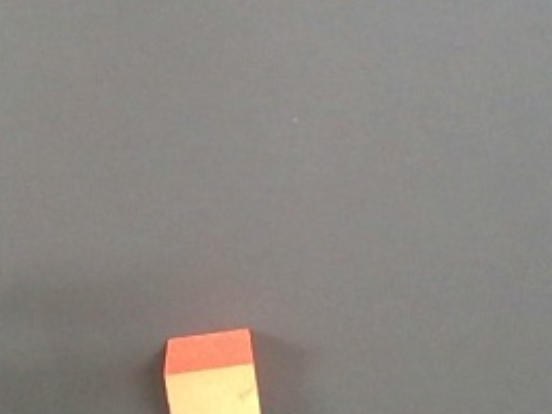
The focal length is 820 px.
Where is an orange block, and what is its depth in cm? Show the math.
Location: (209, 368)
Endpoints: (169, 399), (255, 387)
Size in the image = √((255 - 169)² + (399 - 387)²) = 87 px
True size ≈ 5.8 cm
Distance = focal length · true size / size in the image = 820 · 5.8 / 87 = 54.7 cm
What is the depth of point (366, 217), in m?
0.577
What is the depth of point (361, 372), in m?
0.606
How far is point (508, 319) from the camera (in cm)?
59.3
